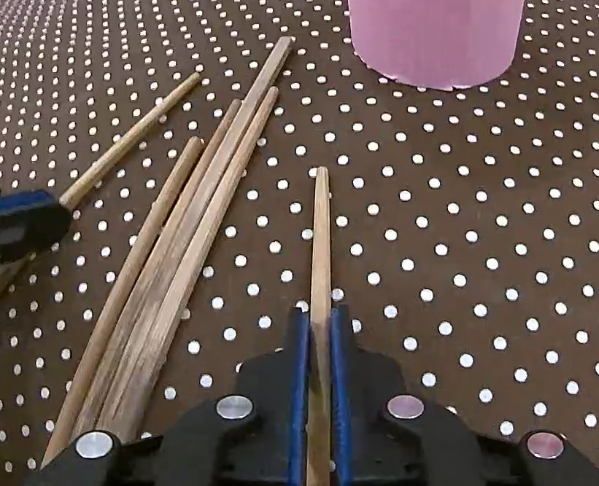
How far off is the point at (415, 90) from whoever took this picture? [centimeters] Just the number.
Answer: 17.3
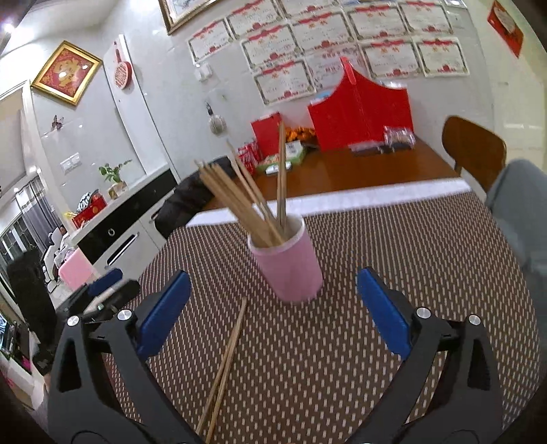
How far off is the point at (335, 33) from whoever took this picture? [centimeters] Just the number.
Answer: 65.9
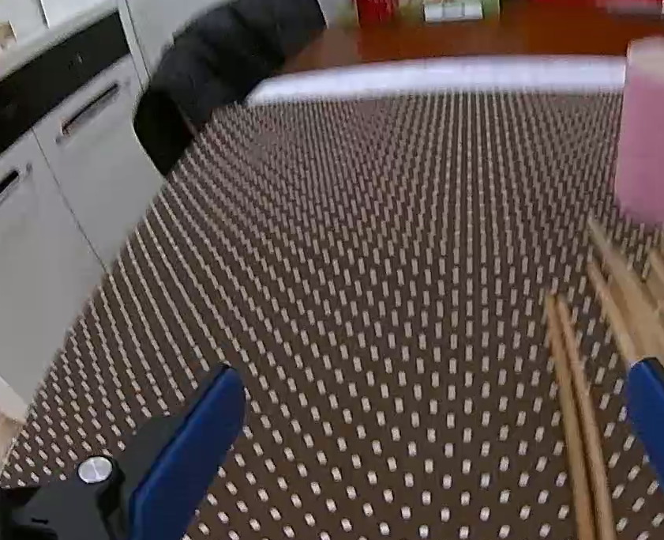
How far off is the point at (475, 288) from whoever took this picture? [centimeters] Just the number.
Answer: 27.8
